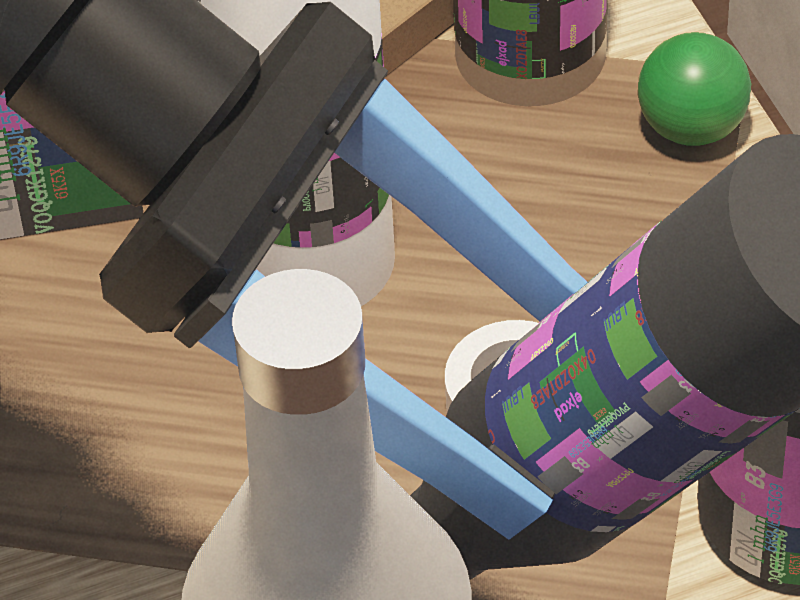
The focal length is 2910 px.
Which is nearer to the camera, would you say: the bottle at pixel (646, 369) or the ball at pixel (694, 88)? bottle
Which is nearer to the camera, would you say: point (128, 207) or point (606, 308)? point (606, 308)
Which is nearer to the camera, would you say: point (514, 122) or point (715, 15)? point (514, 122)
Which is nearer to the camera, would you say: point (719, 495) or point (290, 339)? point (290, 339)
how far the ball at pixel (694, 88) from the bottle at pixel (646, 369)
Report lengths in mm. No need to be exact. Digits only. 358
